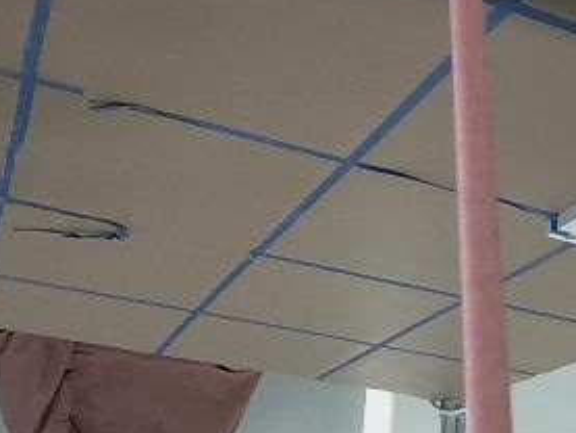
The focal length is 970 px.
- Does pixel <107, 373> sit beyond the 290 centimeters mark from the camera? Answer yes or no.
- No
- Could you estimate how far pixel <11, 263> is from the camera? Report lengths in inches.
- Around 41.7 inches
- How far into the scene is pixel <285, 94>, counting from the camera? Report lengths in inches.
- Around 26.0 inches
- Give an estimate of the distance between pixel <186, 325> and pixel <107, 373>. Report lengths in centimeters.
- Around 106.6 centimeters
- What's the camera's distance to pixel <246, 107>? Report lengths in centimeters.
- Around 68.3 centimeters
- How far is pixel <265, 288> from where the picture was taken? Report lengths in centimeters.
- Around 106.1 centimeters
